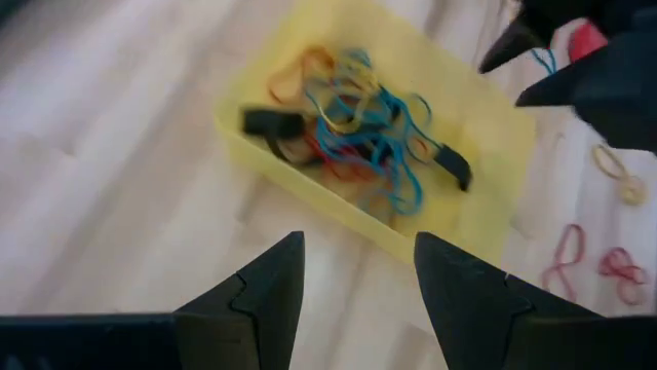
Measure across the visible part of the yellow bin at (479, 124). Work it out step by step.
Real span ≈ 27.6 cm
Edges: (261, 53), (514, 210)
Span in the image = √((514 - 261)² + (210 - 53)²) = 298 px
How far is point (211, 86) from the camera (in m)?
0.30
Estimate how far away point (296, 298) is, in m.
0.09
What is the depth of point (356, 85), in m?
0.34
